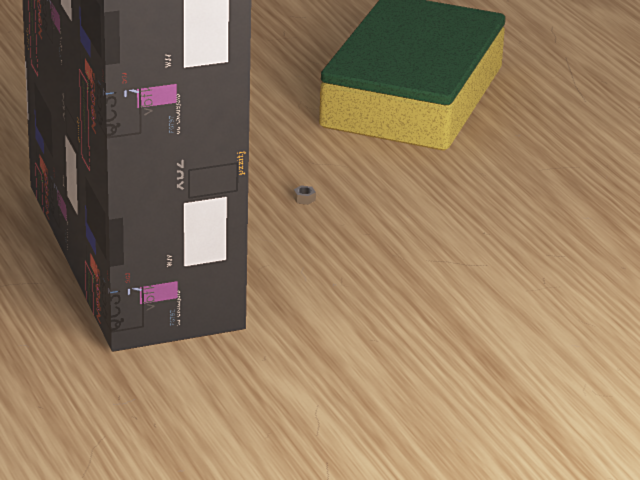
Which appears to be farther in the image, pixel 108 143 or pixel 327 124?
pixel 327 124

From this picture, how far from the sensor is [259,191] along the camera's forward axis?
3.444 ft

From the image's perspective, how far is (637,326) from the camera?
3.133ft

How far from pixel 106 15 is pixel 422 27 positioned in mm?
333

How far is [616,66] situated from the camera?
3.882 feet

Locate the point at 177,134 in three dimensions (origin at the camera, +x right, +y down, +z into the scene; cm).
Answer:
(-5.9, -4.4, 88.0)

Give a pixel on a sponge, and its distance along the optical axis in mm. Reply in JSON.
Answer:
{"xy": [412, 72], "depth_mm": 1095}

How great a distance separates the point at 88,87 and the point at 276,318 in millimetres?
140

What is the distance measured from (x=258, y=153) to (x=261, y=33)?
0.14 meters

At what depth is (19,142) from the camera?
1.08m

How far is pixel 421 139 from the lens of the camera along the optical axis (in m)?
1.09

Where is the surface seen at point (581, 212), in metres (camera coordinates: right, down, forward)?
(0.128, -0.013, 1.042)

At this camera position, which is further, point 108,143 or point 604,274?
point 604,274

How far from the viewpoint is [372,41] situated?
3.693ft

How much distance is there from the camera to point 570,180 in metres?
1.07

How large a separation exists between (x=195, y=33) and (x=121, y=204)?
8.1cm

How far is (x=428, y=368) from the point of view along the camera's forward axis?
0.92 metres

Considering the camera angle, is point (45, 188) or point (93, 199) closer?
point (93, 199)
